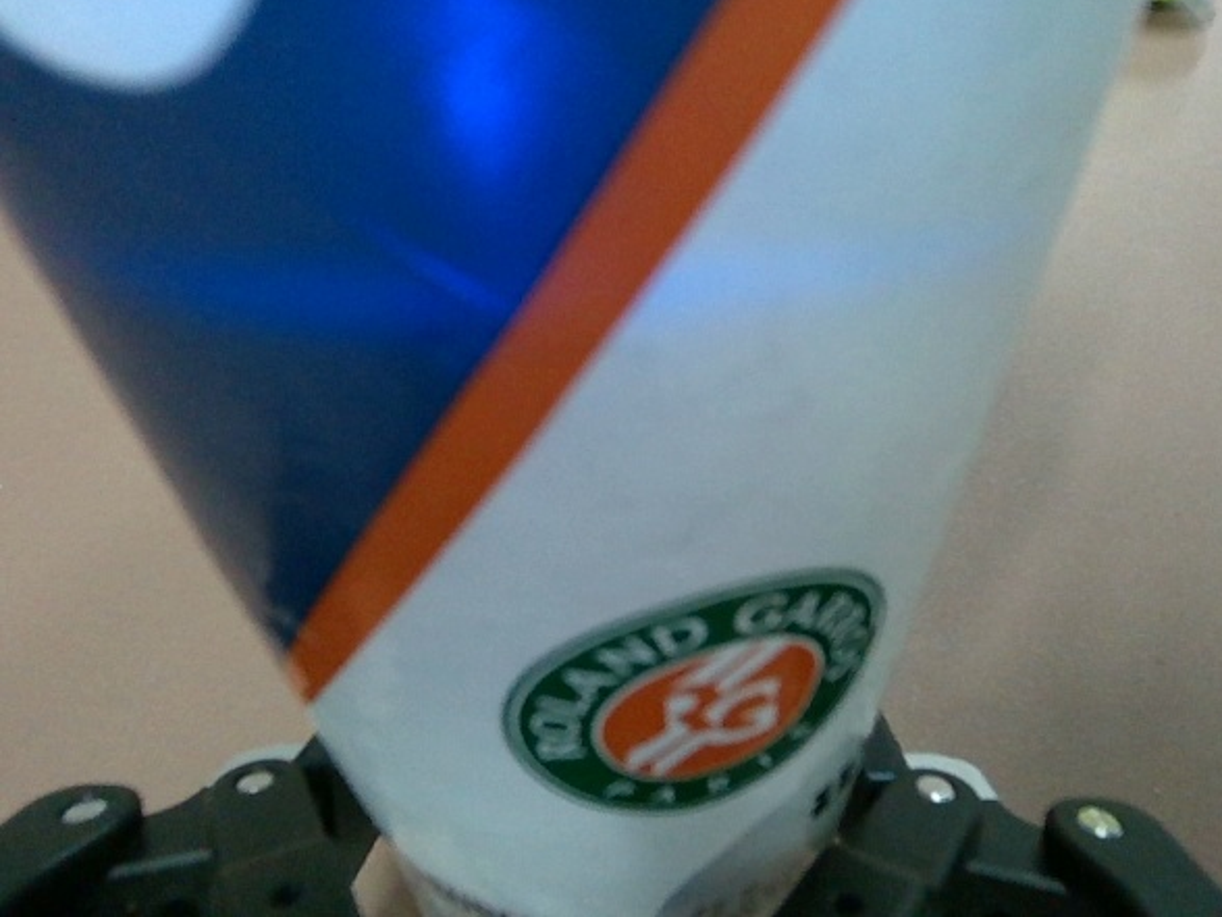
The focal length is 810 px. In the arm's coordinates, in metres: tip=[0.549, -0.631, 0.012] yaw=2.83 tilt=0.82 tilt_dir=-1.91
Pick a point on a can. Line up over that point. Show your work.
Can: pixel (626, 335)
Spot straight below the gripper: (623, 751)
Gap right in the image ≈ 0.006 m
Gap up in the image ≈ -0.025 m, ignoring height (the point only appears above the landing spot because of the viewpoint)
Image right, in the arm's axes = (cos(yaw), sin(yaw)) = (cos(2.83), sin(2.83)) = (-0.952, 0.307)
Image up, in the arm's axes = (-sin(yaw), cos(yaw)) = (-0.307, -0.952)
Move = gap right * image right + gap up * image up = 0.006 * (-0.952, 0.307) + (-0.025) * (-0.307, -0.952) = (0.002, 0.026) m
Goal = tip + move = (0.549, -0.631) + (0.002, 0.026) = (0.551, -0.605) m
Distance to move = sqrt(0.002^2 + 0.026^2) = 0.026 m
Lined up before moving (within 0.02 m)? 0.026 >= 0.02, so no
